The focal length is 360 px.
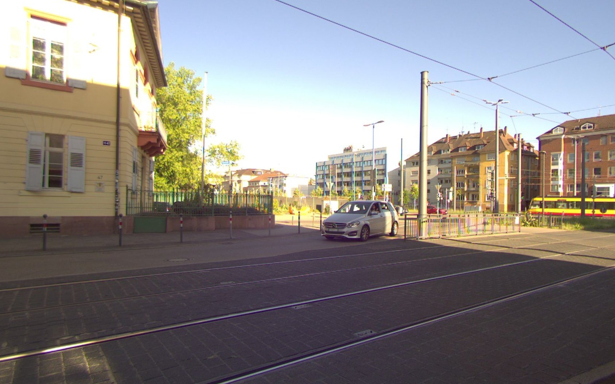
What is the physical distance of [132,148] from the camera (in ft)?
52.1

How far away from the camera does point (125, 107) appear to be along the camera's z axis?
1438 cm

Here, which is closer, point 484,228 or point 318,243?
point 318,243

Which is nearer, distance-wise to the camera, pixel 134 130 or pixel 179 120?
pixel 134 130

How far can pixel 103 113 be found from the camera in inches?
546

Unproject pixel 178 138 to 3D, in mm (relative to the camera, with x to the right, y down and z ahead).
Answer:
(-20165, -8054, 55774)

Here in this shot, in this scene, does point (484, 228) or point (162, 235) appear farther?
point (484, 228)

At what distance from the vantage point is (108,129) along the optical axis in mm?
14016

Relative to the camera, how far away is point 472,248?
11083 mm

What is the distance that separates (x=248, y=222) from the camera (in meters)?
18.0

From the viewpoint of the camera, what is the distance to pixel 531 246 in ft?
37.5

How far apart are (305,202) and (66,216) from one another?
140ft

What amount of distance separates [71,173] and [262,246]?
8185mm

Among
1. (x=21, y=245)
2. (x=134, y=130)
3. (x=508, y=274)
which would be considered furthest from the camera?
(x=134, y=130)

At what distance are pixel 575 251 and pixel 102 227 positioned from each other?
1614cm

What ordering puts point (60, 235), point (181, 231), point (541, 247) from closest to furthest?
point (541, 247), point (60, 235), point (181, 231)

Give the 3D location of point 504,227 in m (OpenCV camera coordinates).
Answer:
(9.85, 1.74, 18.41)

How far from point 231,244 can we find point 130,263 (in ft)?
12.6

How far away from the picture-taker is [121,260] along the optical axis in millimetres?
8326

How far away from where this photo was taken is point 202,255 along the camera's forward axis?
9.08 m

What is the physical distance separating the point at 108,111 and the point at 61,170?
2768 millimetres

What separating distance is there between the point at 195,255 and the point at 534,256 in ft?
28.6

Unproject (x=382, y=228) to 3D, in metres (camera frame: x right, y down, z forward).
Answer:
(3.17, 1.53, 15.45)
